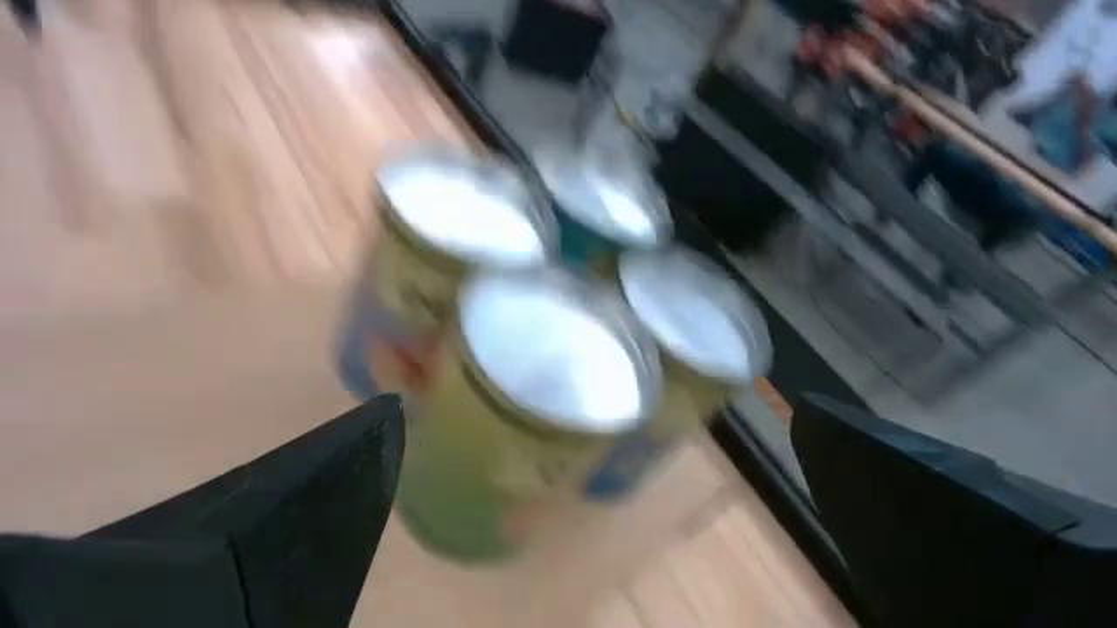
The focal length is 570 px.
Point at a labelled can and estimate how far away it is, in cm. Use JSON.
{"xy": [548, 382], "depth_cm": 16.5}
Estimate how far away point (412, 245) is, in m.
0.19
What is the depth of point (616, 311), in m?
0.20
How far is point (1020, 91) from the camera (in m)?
2.26
